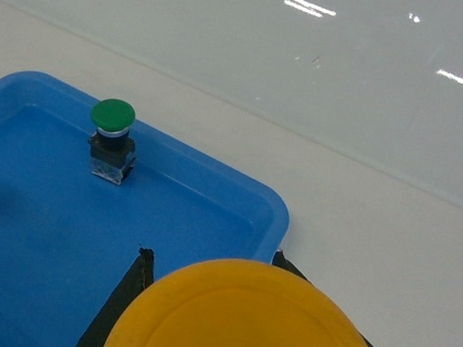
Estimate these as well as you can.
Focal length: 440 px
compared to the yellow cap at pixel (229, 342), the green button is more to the left in this shot.
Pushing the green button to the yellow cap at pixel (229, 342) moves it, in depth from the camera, closer
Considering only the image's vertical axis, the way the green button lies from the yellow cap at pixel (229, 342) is up.
